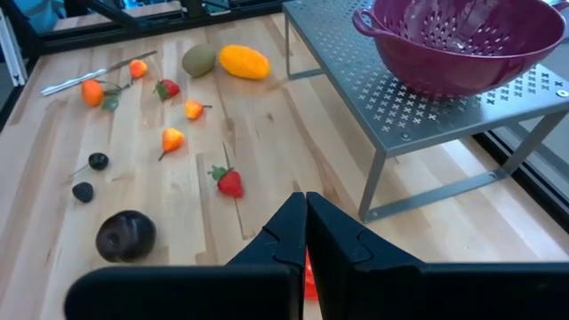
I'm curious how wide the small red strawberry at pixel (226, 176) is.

Approximately 1.2 inches

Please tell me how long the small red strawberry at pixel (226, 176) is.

Approximately 2.0 inches

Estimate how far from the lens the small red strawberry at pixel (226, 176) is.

Approximately 14.8 inches

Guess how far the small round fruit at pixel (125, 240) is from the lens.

Approximately 11.9 inches

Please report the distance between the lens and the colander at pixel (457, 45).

Approximately 11.9 inches

